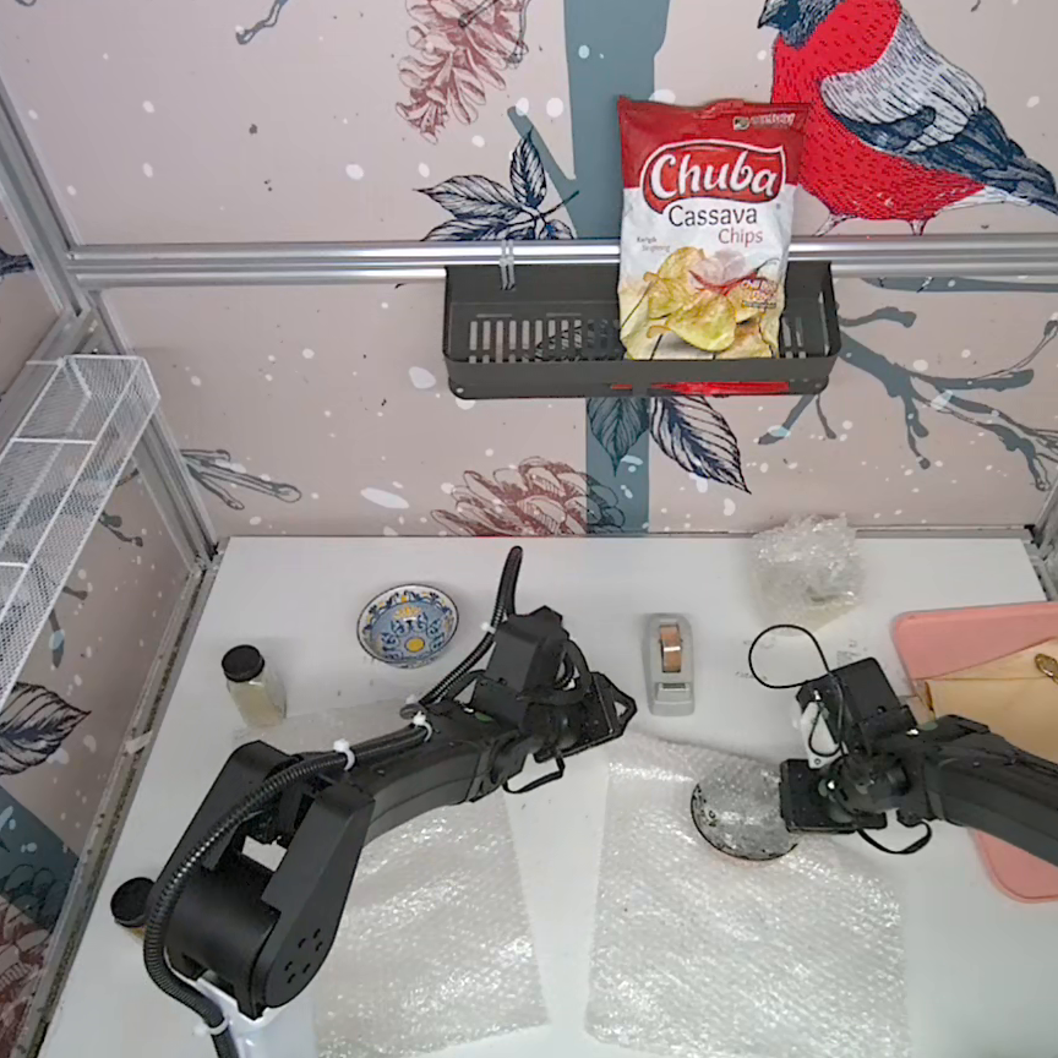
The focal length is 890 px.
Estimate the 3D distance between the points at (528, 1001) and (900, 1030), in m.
0.345
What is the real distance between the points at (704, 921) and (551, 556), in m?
0.564
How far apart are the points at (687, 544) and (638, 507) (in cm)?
8.9
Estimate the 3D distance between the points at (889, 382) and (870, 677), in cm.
49.5
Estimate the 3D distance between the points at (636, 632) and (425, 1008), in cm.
49.8
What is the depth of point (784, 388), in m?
0.923
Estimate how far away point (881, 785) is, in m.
0.694
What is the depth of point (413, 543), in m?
1.251
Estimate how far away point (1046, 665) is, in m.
1.077
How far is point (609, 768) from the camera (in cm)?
99.7
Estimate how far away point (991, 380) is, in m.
1.087
